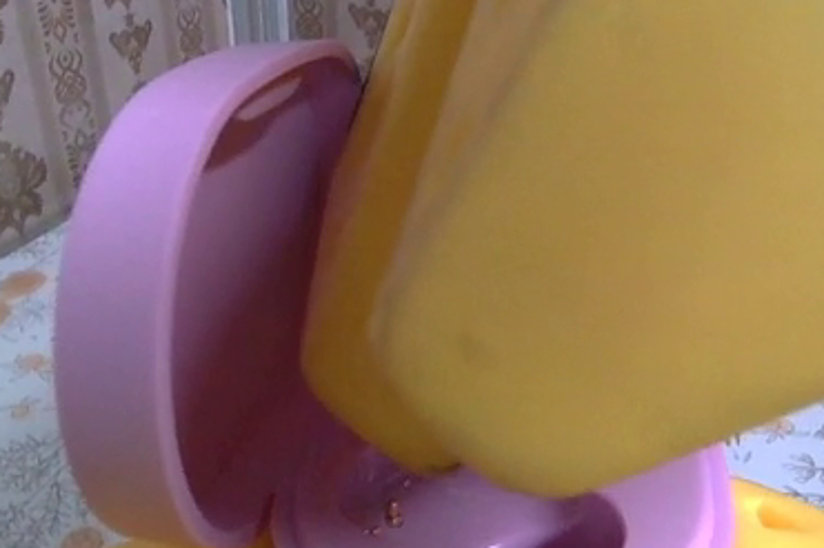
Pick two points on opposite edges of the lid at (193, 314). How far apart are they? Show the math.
True span ≈ 3.7 cm
Edges: (167, 541), (224, 52)
Apparent span = √((224 - 167)² + (541 - 52)²) = 492 px
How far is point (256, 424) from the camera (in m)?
0.083
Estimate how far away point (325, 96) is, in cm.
9.4
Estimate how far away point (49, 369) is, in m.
0.490
